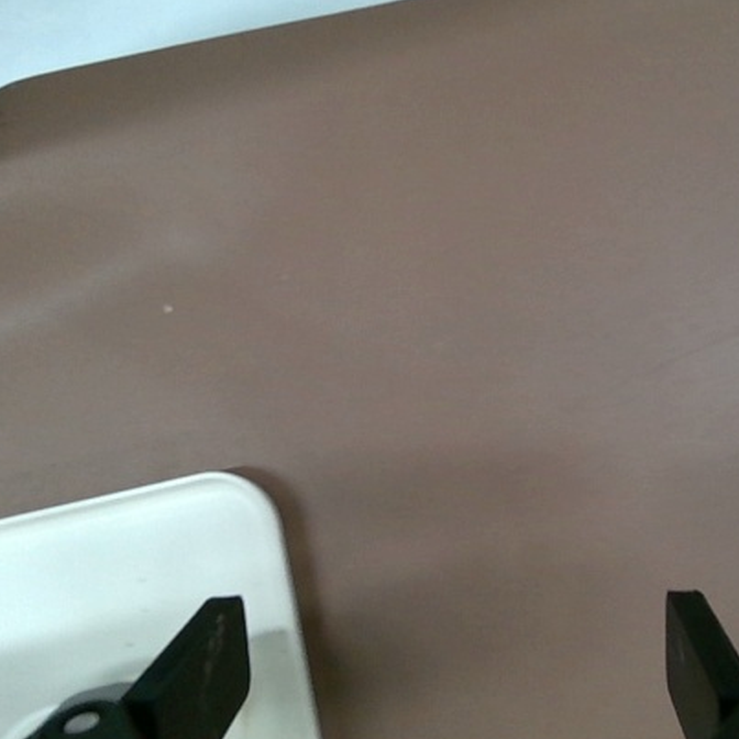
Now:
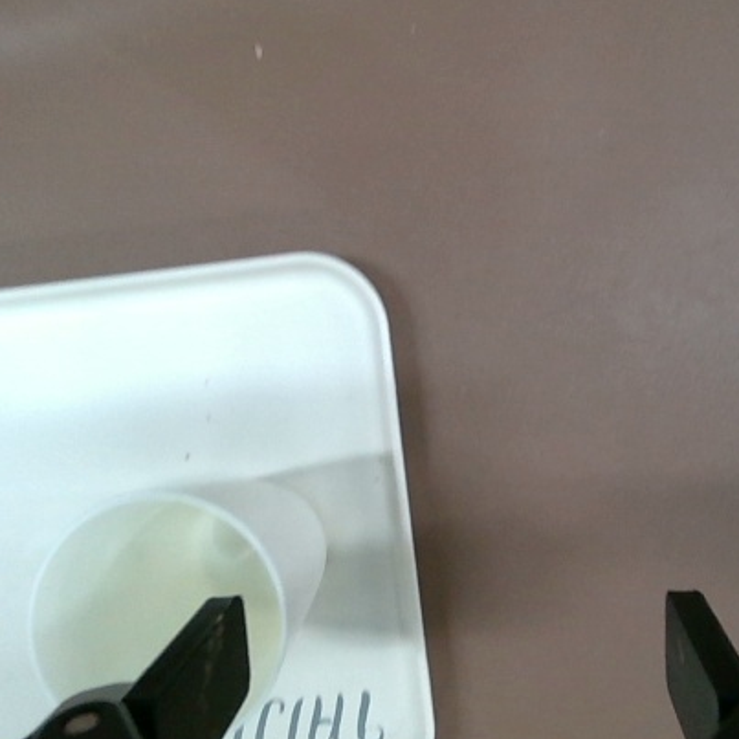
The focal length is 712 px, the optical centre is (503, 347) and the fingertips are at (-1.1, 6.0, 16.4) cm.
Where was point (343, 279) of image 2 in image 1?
[239, 489]
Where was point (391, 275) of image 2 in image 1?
[281, 477]
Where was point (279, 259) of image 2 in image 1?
[189, 478]
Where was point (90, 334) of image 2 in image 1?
[50, 550]
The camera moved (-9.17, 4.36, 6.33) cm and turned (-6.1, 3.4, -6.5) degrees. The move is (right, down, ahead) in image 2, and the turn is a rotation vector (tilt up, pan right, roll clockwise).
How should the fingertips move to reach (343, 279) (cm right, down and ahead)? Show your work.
Same point in image 1: (239, 489)
Lens distortion: small
Corrected for the turn = (239, 489) rotated by (6.1, -3.4, 6.5) degrees = (183, 381)
Disparity in x = 183 − 343 = -160 px
Pixels from centre = 183 − 503 = -320 px
Depth = (focal length × move right − pixels from centre × move ahead) / disparity = (712 × (-9.17) − (-320) × 6.33) / (-160) = (-6529.04 − (-2025.6)) / (-160) = -4503.44 / (-160) = 28.1 cm
Right of the camera = (x − centre x) × depth / focal length = (343 − 503) × 28.1 / 712 = -6.3 cm
Down from the camera = (y − centre y) × depth / focal length = (279 − 347) × 28.1 / 712 = -2.7 cm
From the fingertips = (right, down, depth) − fingertips = (-6.3, -2.7, 28.1) − (-1.1, 6.0, 16.4) = (-5.2, -8.7, 11.7) cm
Would the fingertips close on that exact spot? no
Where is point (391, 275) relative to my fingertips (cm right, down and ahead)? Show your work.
Same point in image 1: (281, 477)
Lens distortion: small
Corrected for the turn = (281, 477) rotated by (6.1, -3.4, 6.5) degrees = (227, 373)
Disparity in x = 227 − 391 = -164 px
Pixels from centre = 227 − 503 = -276 px
Depth = (focal length × move right − pixels from centre × move ahead) / disparity = (712 × (-9.17) − (-276) × 6.33) / (-164) = (-6529.04 − (-1747.08)) / (-164) = -4781.96 / (-164) = 29.2 cm
Right of the camera = (x − centre x) × depth / focal length = (391 − 503) × 29.2 / 712 = -4.6 cm
Down from the camera = (y − centre y) × depth / focal length = (275 − 347) × 29.2 / 712 = -3.0 cm
From the fingertips = (right, down, depth) − fingertips = (-4.6, -3.0, 29.2) − (-1.1, 6.0, 16.4) = (-3.5, -9.0, 12.8) cm
Would the fingertips close on that exact spot? no
